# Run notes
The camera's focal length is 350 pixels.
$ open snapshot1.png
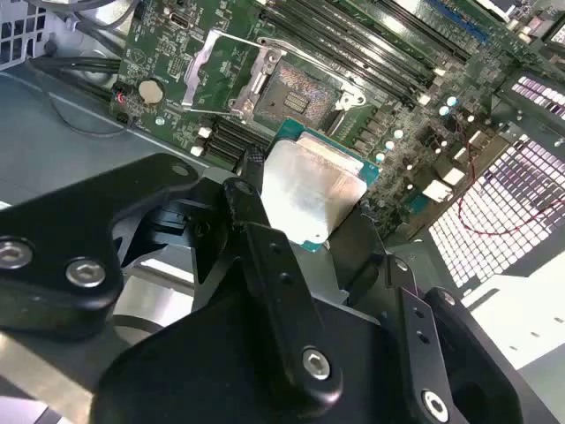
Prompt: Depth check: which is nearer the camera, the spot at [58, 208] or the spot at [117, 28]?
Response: The spot at [58, 208].

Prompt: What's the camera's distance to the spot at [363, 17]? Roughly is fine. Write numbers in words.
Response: Twenty-six centimetres.

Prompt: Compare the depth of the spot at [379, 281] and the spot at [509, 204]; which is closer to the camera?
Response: The spot at [379, 281].

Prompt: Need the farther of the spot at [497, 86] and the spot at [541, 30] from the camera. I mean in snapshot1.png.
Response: The spot at [497, 86].

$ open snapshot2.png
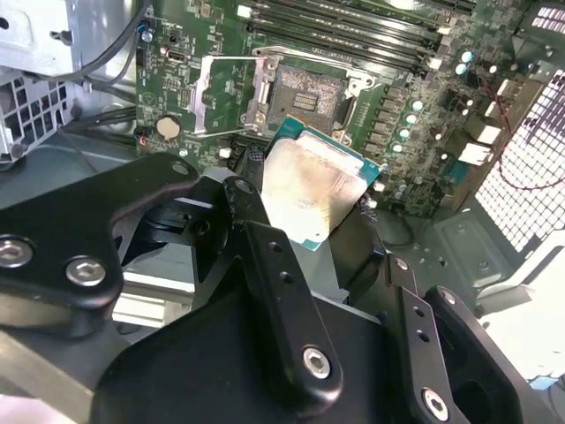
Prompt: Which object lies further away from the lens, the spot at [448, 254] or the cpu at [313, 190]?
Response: The spot at [448, 254].

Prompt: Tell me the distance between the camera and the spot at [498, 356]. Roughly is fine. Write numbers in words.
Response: Nine centimetres.

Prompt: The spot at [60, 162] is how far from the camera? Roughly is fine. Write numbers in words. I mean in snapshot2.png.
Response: Thirty-one centimetres.

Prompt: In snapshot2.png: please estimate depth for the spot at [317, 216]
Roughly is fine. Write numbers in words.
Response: Fifteen centimetres.

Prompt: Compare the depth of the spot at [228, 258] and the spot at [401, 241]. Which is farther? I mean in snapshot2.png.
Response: The spot at [401, 241].

